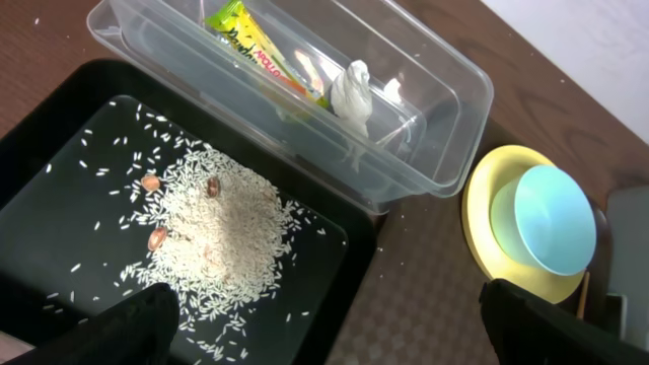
### need to line the fingers up with the black tray located at (61, 133), which way, left or right? Answer in JSON.
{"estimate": "left"}

### how far ahead of the gripper tips is the black tray located at (61, 133) along its axis
[centimetres] Answer in JSON.
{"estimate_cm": 18.1}

